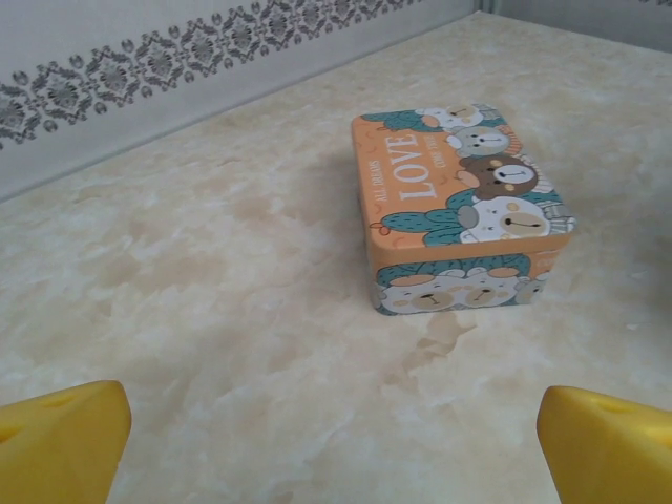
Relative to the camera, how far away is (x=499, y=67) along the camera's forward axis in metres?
0.591

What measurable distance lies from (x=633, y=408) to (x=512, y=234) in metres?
0.185

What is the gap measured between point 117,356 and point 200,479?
0.117 metres

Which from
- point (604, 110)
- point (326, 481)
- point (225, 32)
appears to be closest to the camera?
point (326, 481)

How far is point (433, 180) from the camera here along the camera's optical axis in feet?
0.973

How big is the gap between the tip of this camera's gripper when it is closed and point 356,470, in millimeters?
166

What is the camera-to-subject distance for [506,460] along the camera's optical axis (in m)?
0.230

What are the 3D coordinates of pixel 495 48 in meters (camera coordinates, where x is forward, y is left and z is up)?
(0.638, -0.259, 0.322)

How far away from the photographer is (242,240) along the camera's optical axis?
37.7 cm

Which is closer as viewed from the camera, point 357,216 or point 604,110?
point 357,216

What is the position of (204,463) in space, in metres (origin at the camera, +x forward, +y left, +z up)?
(0.243, 0.074, -0.124)

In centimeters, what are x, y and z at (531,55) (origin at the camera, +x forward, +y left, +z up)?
(61.1, -30.3, 29.9)

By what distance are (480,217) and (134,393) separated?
0.847 feet

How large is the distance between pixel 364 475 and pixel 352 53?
64.9cm

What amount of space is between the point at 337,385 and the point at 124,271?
0.220 metres

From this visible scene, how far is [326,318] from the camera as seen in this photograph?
309 millimetres

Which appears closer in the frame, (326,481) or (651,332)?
(326,481)

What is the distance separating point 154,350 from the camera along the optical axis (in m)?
0.302

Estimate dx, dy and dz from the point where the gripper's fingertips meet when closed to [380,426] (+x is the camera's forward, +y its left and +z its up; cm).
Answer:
(15.6, -3.1, -7.0)

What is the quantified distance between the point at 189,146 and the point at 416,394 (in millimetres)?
399

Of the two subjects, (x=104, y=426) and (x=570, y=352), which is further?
(x=570, y=352)

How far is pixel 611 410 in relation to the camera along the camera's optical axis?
79 mm

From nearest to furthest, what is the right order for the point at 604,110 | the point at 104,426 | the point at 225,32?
the point at 104,426
the point at 604,110
the point at 225,32

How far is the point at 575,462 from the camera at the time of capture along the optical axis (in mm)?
82

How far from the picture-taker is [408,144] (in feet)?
1.089

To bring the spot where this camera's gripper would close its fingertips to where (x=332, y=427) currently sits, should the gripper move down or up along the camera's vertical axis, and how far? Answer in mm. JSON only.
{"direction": "down", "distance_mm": 71}

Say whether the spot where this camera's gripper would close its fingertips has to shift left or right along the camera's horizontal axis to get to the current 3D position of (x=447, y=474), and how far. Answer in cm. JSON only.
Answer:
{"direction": "right", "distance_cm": 6.5}
